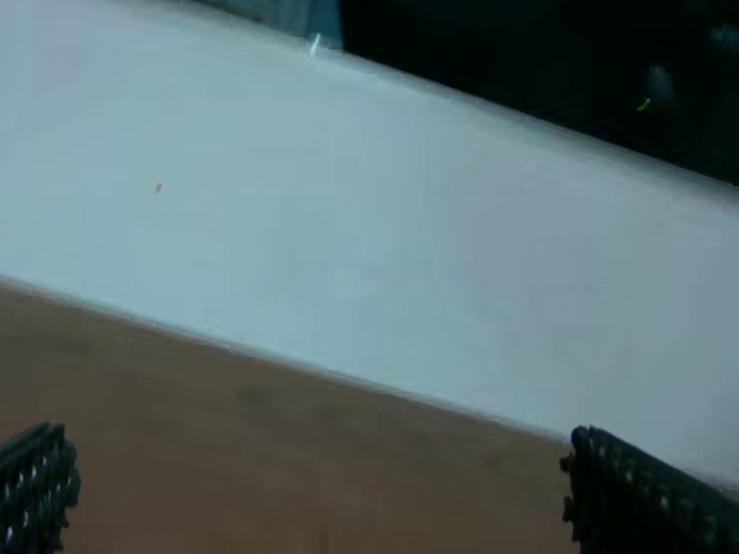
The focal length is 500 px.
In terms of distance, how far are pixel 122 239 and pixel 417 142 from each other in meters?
0.372

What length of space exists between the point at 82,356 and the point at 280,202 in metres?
0.275

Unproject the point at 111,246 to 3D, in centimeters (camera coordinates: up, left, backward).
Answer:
(3.7, 31.4, -58.5)

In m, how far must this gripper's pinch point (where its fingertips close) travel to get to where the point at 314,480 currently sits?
0.385

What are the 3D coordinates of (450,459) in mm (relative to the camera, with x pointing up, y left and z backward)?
(-203, -89, -565)

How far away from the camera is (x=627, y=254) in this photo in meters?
0.655

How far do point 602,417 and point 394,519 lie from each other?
0.408 meters

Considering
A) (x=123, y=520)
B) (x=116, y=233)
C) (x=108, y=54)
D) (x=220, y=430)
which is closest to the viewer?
(x=123, y=520)

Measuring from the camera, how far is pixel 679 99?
0.682 meters

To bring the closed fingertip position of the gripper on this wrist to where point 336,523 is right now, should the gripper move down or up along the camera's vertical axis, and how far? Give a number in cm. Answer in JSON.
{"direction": "down", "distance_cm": 16.7}

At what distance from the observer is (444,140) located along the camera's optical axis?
0.594 m

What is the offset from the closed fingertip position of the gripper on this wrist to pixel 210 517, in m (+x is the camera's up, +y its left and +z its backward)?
(-0.146, 0.111, -0.268)

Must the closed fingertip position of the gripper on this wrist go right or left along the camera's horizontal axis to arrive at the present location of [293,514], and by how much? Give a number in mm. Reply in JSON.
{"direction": "left", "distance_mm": 54}

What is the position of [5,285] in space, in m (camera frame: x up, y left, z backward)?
(-0.010, 0.445, -0.576)

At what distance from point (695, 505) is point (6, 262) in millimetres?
706

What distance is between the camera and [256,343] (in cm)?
63.3

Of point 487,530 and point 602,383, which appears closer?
point 487,530

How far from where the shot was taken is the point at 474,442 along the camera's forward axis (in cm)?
62.1

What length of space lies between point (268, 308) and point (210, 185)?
0.544 ft

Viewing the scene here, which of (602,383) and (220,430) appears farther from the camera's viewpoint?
(602,383)

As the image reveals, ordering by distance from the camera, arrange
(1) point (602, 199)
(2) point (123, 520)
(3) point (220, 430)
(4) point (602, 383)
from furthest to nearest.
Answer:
(4) point (602, 383) → (1) point (602, 199) → (3) point (220, 430) → (2) point (123, 520)

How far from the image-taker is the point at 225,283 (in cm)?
61.0

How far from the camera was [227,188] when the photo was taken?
582 millimetres

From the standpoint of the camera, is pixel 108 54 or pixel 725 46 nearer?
pixel 108 54

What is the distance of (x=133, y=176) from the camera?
0.568 m

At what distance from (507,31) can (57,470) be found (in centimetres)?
68.1

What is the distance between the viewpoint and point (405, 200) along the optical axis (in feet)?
1.990
